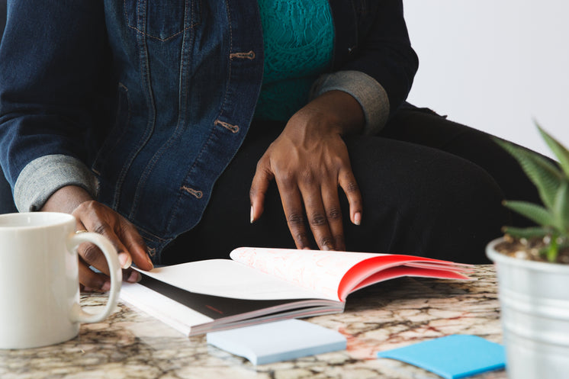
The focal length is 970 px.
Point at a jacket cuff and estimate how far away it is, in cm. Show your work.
Pixel: (50, 180)
Edge pixels: (14, 192), (88, 168)
Size in pixels = sqrt((88 - 14)^2 + (192 - 168)^2) = 78 px
Real size: about 8.0 cm
Depth = focal length * real size / size in pixels = 970 * 8.0 / 78 = 99.5 cm
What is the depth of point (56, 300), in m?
0.711
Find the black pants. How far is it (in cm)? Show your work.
Pixel: (397, 191)
Edge pixels: (162, 255), (525, 178)
Size in pixels = sqrt((525 - 162)^2 + (255 - 178)^2) = 371 px
Real size: about 39.2 cm
Depth = focal length * real size / size in pixels = 970 * 39.2 / 371 = 102.5 cm
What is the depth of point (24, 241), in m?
0.695
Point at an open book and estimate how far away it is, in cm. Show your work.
Pixel: (270, 284)
Edge pixels: (123, 300), (468, 266)
Size in pixels = sqrt((468 - 123)^2 + (300 - 266)^2) = 347 px
Real size: about 28.3 cm
Depth = focal length * real size / size in pixels = 970 * 28.3 / 347 = 79.1 cm
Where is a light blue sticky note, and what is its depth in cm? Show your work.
Pixel: (278, 340)
Edge pixels: (208, 342), (344, 338)
Size in pixels = sqrt((344 - 208)^2 + (342 - 338)^2) = 136 px
Real size: about 9.7 cm
Depth = focal length * real size / size in pixels = 970 * 9.7 / 136 = 69.2 cm
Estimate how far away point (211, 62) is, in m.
1.100
